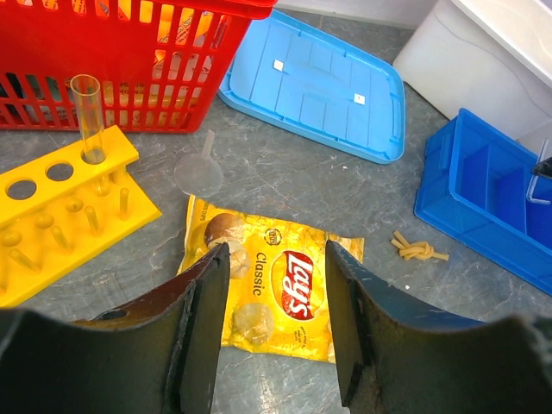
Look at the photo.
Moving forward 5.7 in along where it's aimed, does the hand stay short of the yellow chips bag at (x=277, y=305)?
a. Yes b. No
b

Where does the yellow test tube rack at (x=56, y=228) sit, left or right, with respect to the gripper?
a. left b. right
a

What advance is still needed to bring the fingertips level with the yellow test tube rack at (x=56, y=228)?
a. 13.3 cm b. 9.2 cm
b

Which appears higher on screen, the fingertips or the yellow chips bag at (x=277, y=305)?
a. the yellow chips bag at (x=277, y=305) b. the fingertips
b

